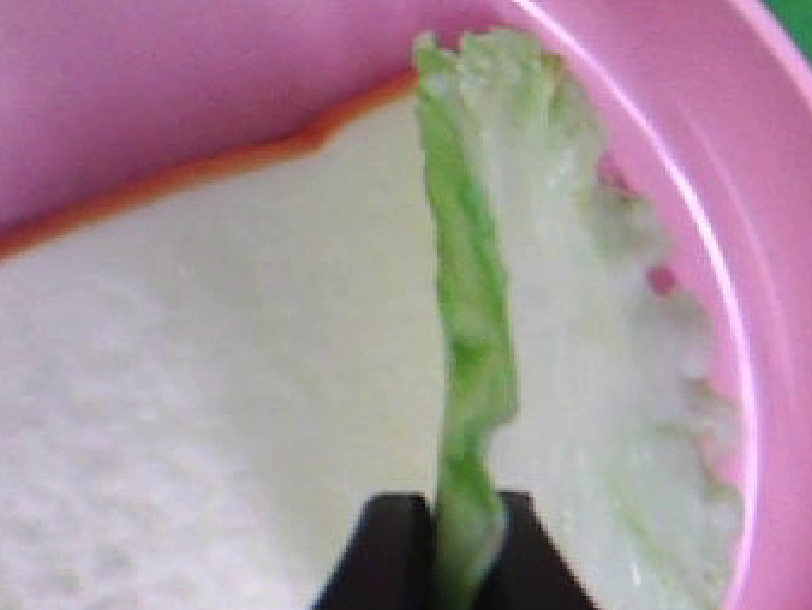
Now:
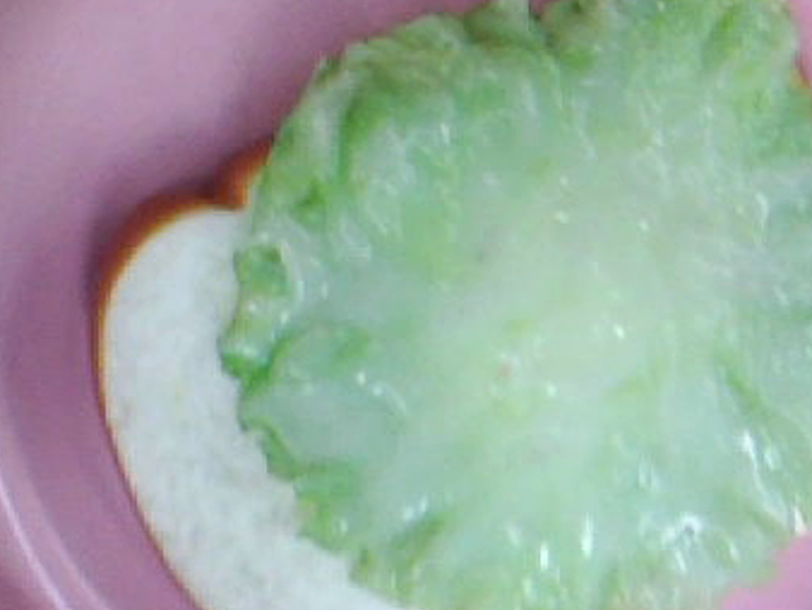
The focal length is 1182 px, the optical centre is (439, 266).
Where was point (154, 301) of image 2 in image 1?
out of view
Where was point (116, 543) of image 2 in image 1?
out of view
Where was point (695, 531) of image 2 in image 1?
out of view
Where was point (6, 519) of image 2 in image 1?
out of view
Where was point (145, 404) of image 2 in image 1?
out of view
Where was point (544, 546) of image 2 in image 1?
out of view
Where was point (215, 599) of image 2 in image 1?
out of view
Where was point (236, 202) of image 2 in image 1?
out of view
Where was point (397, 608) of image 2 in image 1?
out of view
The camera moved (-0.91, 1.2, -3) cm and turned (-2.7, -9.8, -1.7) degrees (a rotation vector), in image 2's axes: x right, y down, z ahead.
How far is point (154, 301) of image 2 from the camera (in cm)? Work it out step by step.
Same point in image 1: out of view, so can't triangulate
Estimated depth ≈ 19.0 cm
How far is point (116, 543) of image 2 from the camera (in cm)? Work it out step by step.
Same point in image 1: out of view, so can't triangulate
Estimated depth ≈ 20.7 cm
